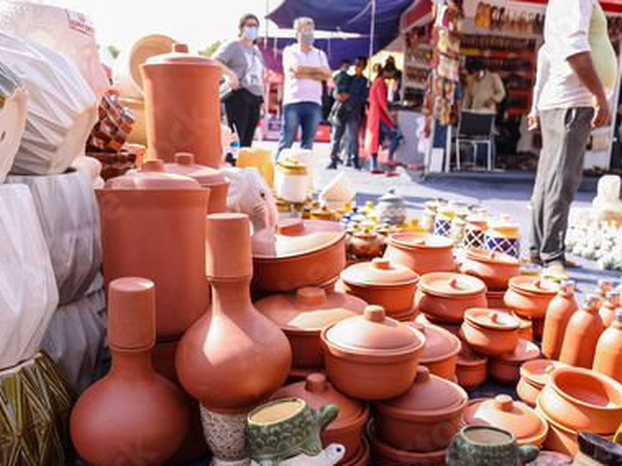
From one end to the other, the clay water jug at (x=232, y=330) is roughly 0.3 m.
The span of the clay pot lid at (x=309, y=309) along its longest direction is 0.2 m.
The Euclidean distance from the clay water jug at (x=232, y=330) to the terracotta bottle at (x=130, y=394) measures 0.2 m.
